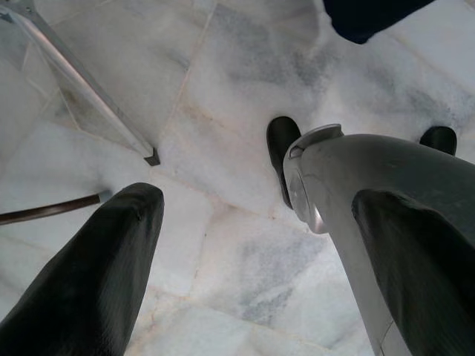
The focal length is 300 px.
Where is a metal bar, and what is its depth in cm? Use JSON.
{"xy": [33, 26], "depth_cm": 31.9}
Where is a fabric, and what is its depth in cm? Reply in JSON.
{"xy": [94, 267], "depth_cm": 5.9}
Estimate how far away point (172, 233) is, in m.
0.646
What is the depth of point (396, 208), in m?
0.081
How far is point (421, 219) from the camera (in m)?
0.073
